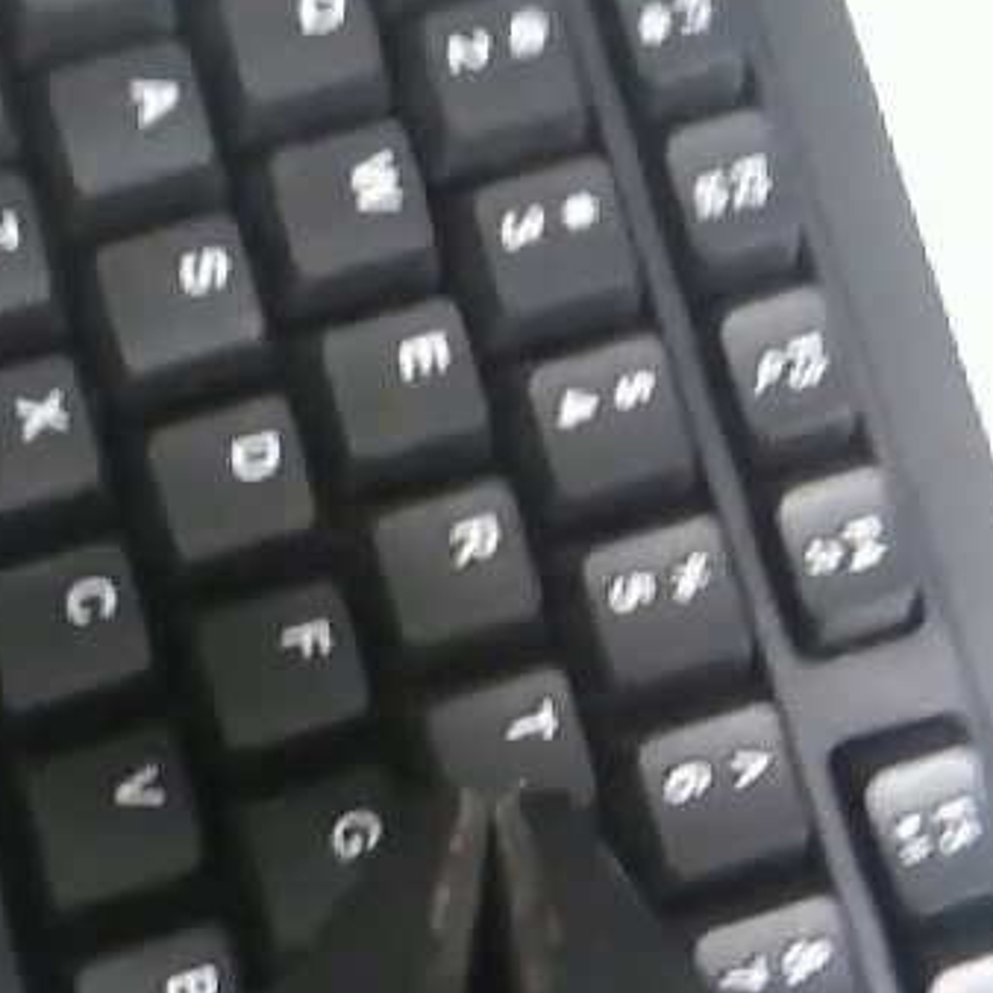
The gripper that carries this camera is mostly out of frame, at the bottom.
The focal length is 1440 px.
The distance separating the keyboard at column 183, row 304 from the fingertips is seven centimetres.
